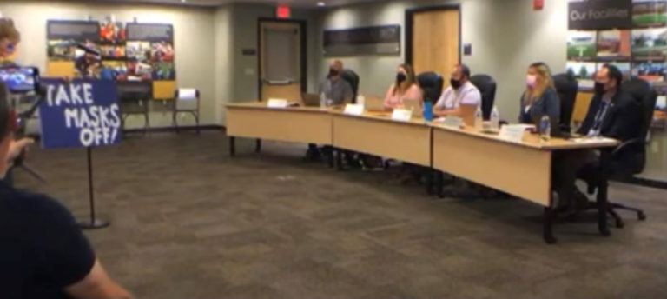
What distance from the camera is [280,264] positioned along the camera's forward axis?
4.09m

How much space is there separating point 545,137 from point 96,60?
27.4 ft

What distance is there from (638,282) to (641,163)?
62.7 inches

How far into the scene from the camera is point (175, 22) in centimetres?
1198

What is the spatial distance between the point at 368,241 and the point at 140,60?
8.07m

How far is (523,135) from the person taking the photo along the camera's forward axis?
4.76 meters

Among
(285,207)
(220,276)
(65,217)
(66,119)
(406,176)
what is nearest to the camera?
(65,217)

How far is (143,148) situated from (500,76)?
4994 millimetres

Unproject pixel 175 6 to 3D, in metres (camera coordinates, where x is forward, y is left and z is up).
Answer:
(11.96, 2.73, 2.48)

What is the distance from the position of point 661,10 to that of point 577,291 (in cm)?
399

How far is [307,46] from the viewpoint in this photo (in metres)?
13.0

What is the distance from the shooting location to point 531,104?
18.8 feet

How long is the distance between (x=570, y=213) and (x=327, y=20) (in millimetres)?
8158

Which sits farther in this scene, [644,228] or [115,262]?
[644,228]

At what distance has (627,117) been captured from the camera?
16.5 feet

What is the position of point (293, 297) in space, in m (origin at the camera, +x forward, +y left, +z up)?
(3.52, 0.20, -0.75)

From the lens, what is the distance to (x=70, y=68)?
11000mm

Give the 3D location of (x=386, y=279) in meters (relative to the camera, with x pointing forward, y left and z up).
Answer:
(3.81, -0.29, -0.72)

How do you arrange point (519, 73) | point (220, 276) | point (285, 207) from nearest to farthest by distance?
1. point (220, 276)
2. point (285, 207)
3. point (519, 73)

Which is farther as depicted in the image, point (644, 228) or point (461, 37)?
point (461, 37)

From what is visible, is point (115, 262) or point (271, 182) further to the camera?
point (271, 182)

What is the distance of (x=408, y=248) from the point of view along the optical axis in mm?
4434

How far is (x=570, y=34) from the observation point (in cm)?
753
